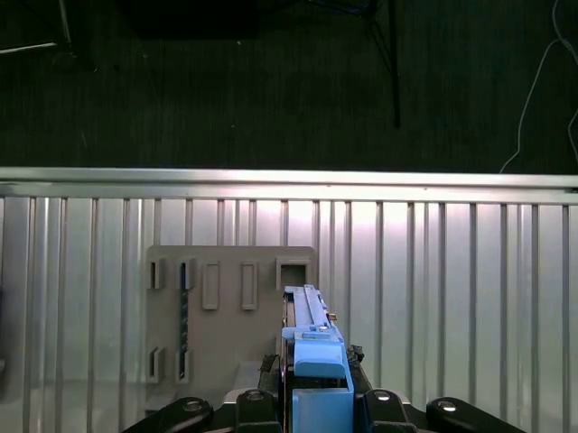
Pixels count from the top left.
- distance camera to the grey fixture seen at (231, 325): 432 mm
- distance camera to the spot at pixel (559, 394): 443 mm
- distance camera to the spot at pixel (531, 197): 448 mm
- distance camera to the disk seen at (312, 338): 140 mm
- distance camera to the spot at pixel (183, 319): 421 mm
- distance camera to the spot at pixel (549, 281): 446 mm
